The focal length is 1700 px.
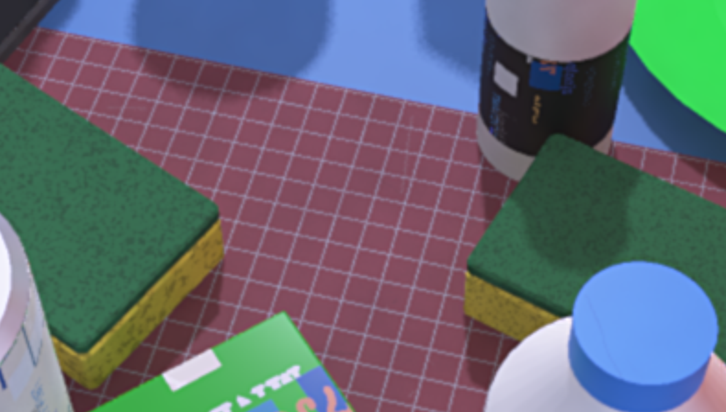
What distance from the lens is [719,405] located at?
0.379 metres

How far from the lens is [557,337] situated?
38.8 centimetres

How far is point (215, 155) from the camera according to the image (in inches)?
22.63

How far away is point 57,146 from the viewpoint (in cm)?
54.2

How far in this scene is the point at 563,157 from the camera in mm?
536

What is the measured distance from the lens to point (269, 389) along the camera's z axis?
0.494 metres

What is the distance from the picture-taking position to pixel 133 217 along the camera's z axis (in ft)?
1.725

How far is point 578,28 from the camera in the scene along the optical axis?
1.654 feet
